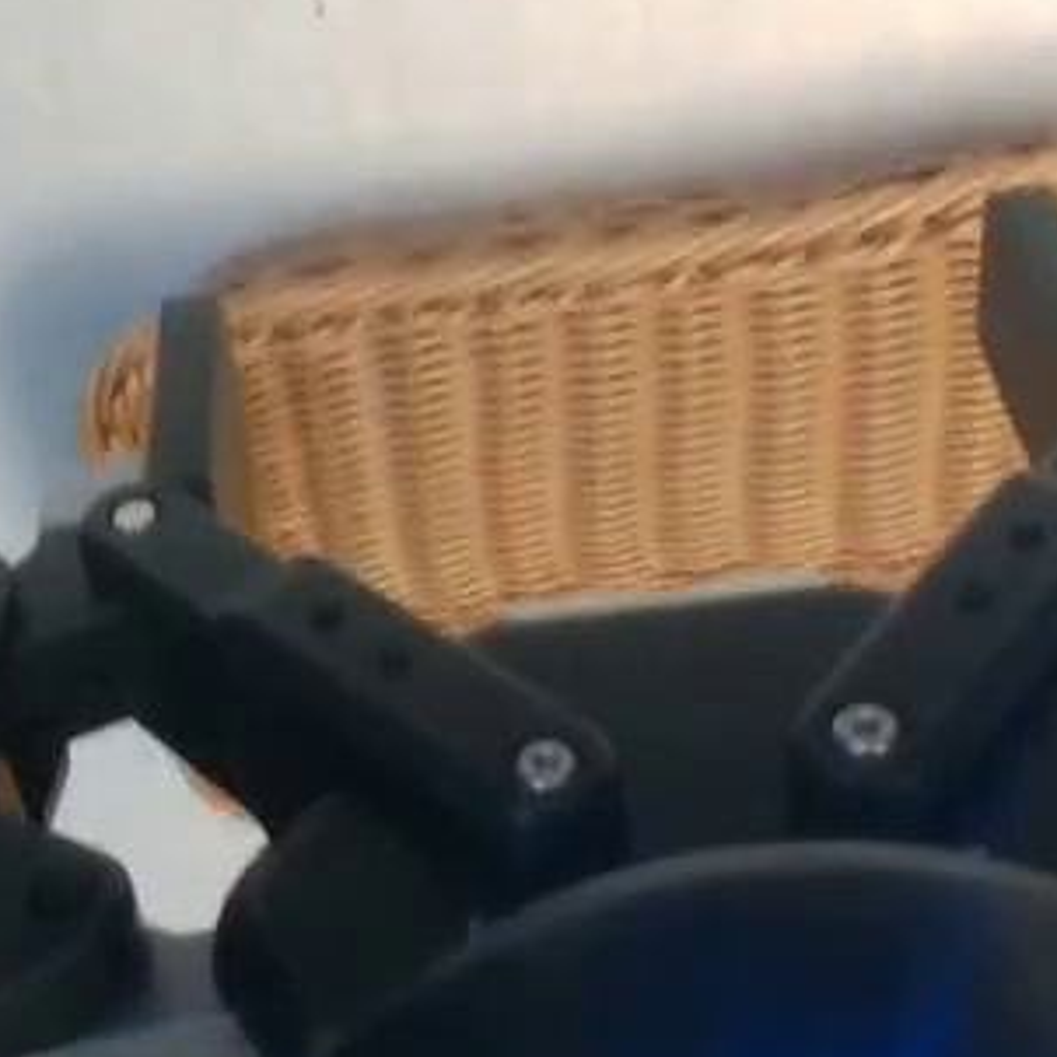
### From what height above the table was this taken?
44.7 centimeters.

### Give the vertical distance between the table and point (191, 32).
0.0 centimeters.

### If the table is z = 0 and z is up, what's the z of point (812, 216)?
5.2 centimeters.

